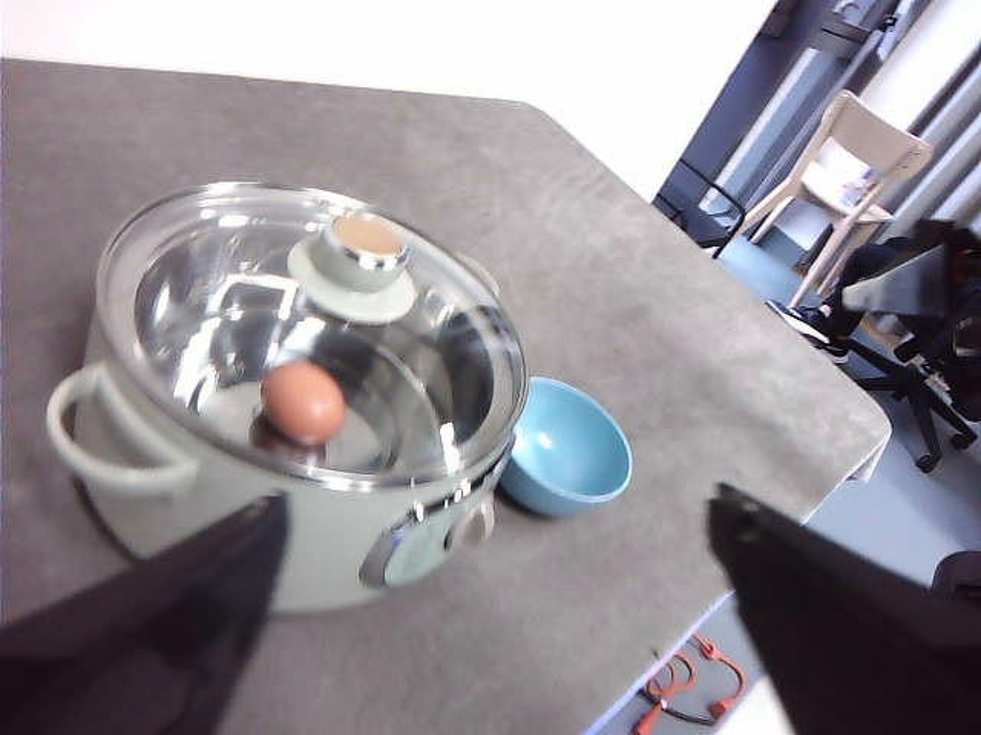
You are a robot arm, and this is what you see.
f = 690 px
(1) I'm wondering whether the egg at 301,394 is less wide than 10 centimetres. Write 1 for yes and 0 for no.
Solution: 1
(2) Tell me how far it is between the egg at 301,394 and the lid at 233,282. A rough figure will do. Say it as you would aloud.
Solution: nine centimetres
